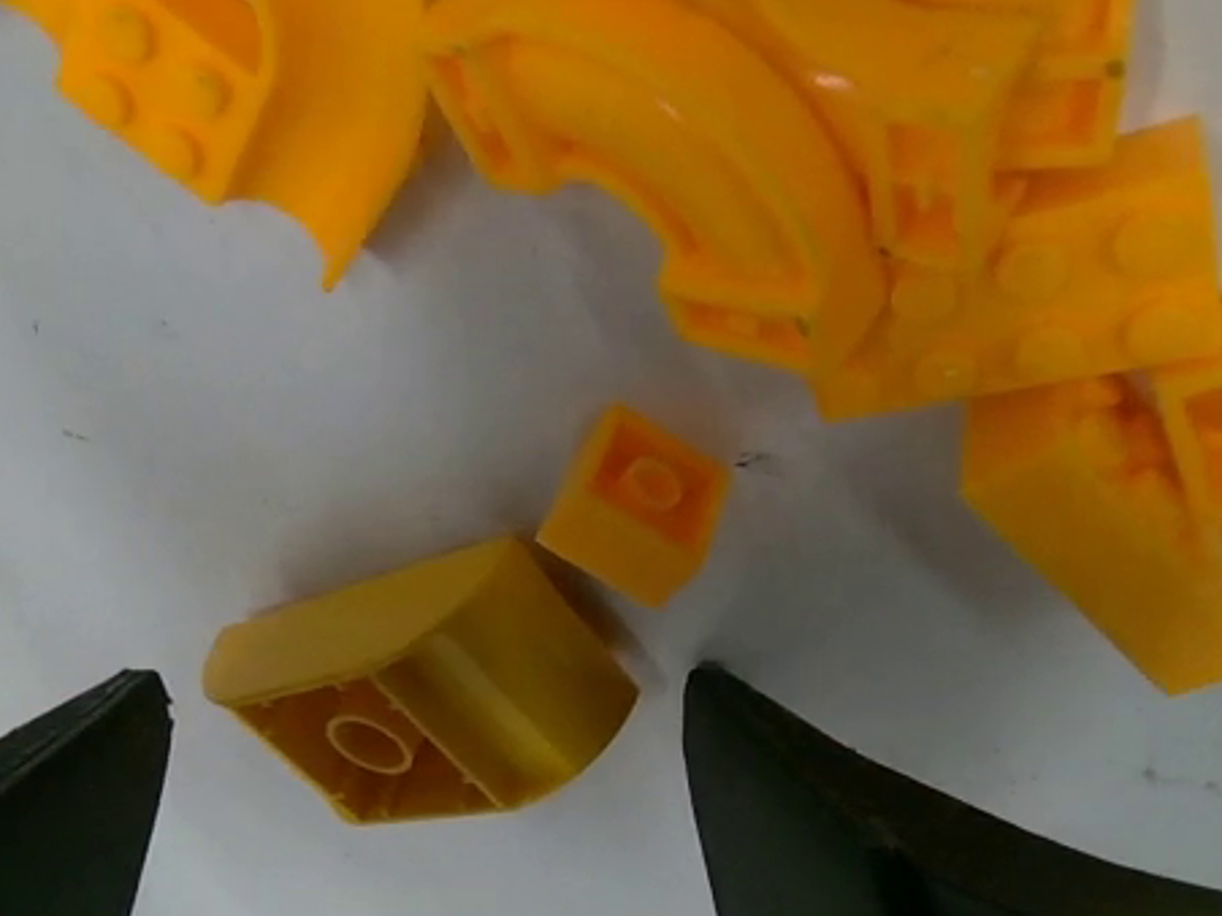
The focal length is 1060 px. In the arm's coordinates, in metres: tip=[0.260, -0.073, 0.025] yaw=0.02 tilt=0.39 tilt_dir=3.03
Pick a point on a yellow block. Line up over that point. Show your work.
Yellow block: pixel (437, 687)
Where the gripper would land: (418, 694)
Error right in the picture ≈ 0.005 m
Error up in the picture ≈ 0.012 m
Picture right, in the arm's axes = (cos(yaw), sin(yaw)) = (cos(0.02), sin(0.02)) = (1.000, 0.020)
Picture up, in the arm's axes = (-sin(yaw), cos(yaw)) = (-0.020, 1.000)
Move = error right · picture right + error up · picture up = 0.005 · (1.000, 0.020) + 0.012 · (-0.020, 1.000) = (0.005, 0.012) m
Goal = tip + move = (0.260, -0.073) + (0.005, 0.012) = (0.265, -0.061) m
Distance to move = √(0.005² + 0.012²) = 0.013 m
Already lined up (within 0.02 m)? 0.013 < 0.02, so yes
